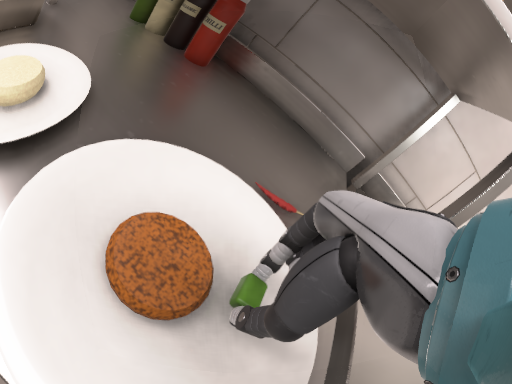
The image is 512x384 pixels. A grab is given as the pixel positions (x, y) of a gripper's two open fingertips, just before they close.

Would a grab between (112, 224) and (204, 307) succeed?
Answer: Yes

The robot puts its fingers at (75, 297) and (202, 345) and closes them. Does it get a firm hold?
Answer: No

